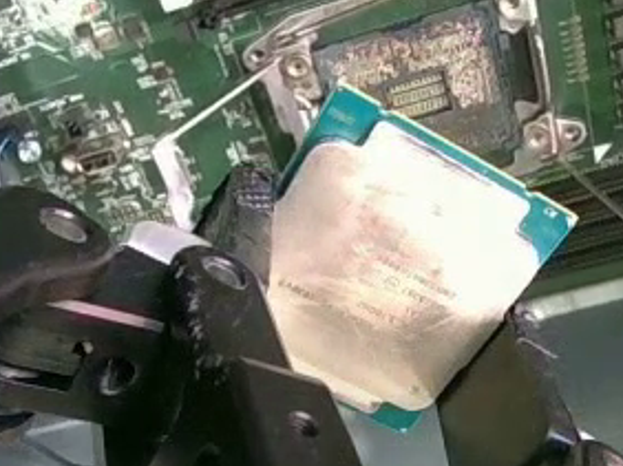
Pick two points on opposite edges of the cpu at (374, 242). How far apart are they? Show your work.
Actual size: about 4.4 cm
Endpoints: (285, 171), (491, 335)
Size in the image = sqrt((491 - 285)^2 + (335 - 171)^2) = 263 px
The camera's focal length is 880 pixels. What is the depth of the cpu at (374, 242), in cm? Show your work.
Distance = focal length * actual size / size in the image = 880 * 4.4 / 263 = 14.7 cm
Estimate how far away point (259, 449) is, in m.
0.08
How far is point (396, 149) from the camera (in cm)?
13.3
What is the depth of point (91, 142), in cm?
30.2
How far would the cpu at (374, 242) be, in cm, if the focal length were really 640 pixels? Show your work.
Distance = focal length * actual size / size in the image = 640 * 4.4 / 263 = 10.7 cm
